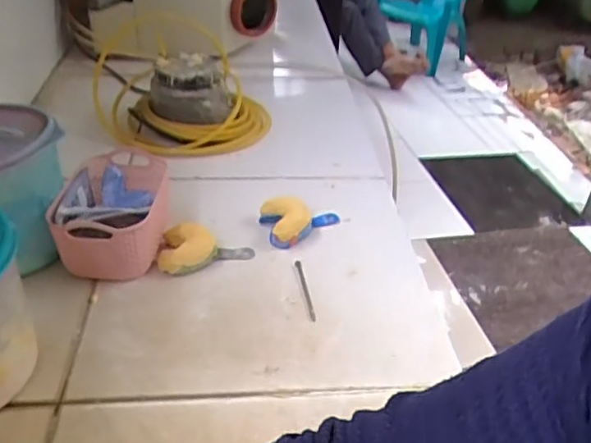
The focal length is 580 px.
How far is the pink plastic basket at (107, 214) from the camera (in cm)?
73.6
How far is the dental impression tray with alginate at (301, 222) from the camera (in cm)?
77.7
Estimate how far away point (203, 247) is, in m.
0.69
